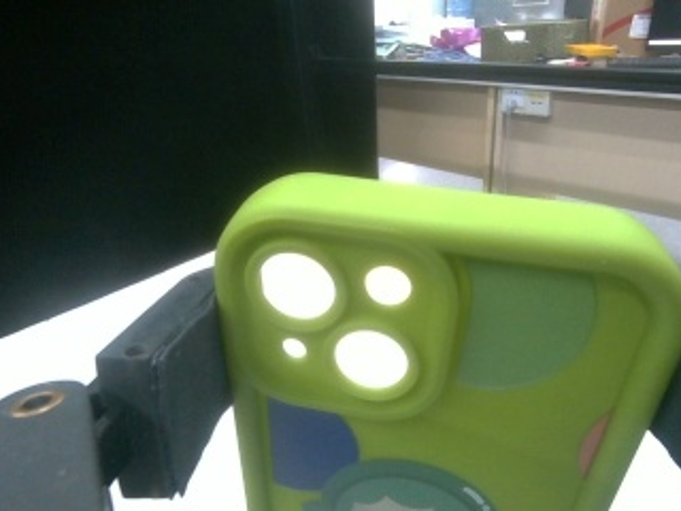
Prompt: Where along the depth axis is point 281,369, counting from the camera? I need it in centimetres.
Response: It's about 8.6 cm away.

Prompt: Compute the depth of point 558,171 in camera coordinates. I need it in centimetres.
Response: About 154.5 cm.

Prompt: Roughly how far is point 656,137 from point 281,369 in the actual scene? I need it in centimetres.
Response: approx 158.2 cm

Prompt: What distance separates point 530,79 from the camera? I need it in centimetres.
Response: Estimated at 101.5 cm.

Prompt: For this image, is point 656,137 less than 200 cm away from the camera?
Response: yep

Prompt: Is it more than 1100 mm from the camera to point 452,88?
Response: yep

